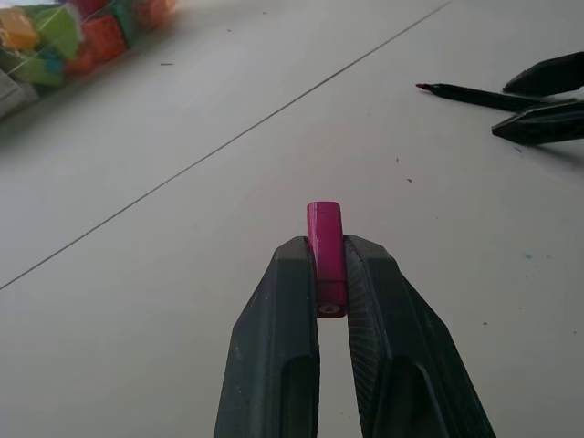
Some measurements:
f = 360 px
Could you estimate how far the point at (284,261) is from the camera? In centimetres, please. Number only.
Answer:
8.0
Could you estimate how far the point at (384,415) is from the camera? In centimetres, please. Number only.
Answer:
6.4
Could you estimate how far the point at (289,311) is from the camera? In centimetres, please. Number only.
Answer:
6.6
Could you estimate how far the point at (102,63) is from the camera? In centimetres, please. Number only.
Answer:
31.2
